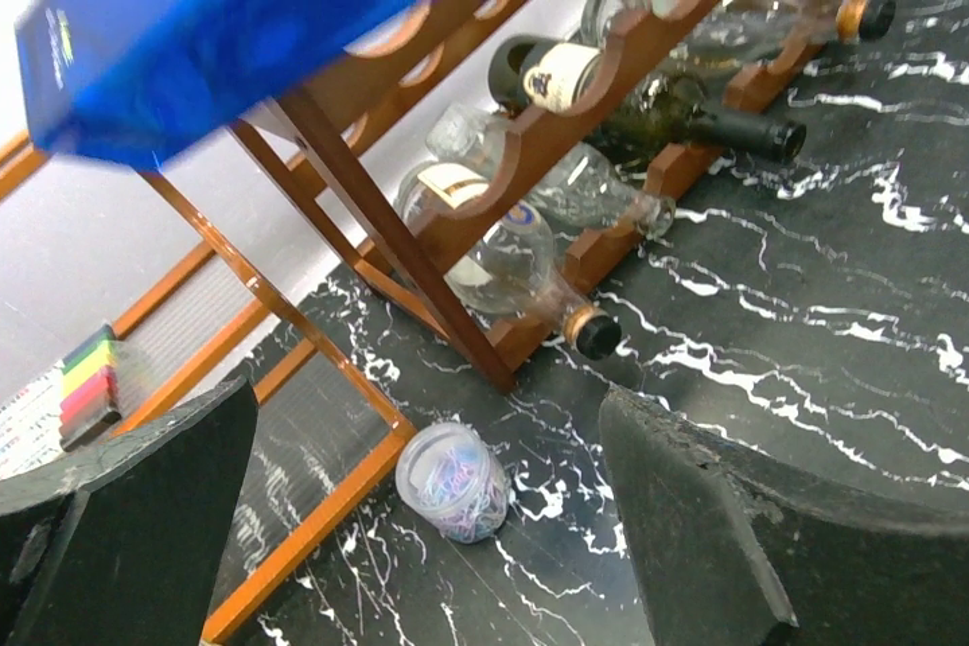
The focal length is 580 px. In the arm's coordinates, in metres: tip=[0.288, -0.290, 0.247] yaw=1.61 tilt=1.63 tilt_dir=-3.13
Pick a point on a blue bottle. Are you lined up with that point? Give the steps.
Blue bottle: at (182, 69)
Going straight down, the gripper lands at: (630, 638)
Error right in the picture ≈ -0.064 m
Error up in the picture ≈ 0.122 m
Picture right, in the arm's axes = (cos(yaw), sin(yaw)) = (cos(1.61), sin(1.61)) = (-0.039, 0.999)
Picture up, in the arm's axes = (-sin(yaw), cos(yaw)) = (-0.999, -0.039)
Move = error right × picture right + error up × picture up = -0.064 × (-0.039, 0.999) + 0.122 × (-0.999, -0.039) = (-0.119, -0.069) m
Target = tip + move = (0.288, -0.290) + (-0.119, -0.069) = (0.169, -0.359) m
Distance to move = √((-0.119)² + (-0.069)²) = 0.138 m
Lined up (within 0.02 m)? 0.138 ≥ 0.02, so no
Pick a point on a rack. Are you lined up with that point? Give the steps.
Rack: at (372, 217)
Going straight down, the gripper lands at: (630, 638)
Error right in the picture ≈ -0.056 m
Error up in the picture ≈ 0.167 m
Picture right, in the arm's axes = (cos(yaw), sin(yaw)) = (cos(1.61), sin(1.61)) = (-0.039, 0.999)
Picture up, in the arm's axes = (-sin(yaw), cos(yaw)) = (-0.999, -0.039)
Move = error right × picture right + error up × picture up = -0.056 × (-0.039, 0.999) + 0.167 × (-0.999, -0.039) = (-0.165, -0.062) m
Target = tip + move = (0.288, -0.290) + (-0.165, -0.062) = (0.123, -0.352) m
Distance to move = √((-0.165)² + (-0.062)²) = 0.176 m
Lined up (within 0.02 m)? 0.176 ≥ 0.02, so no
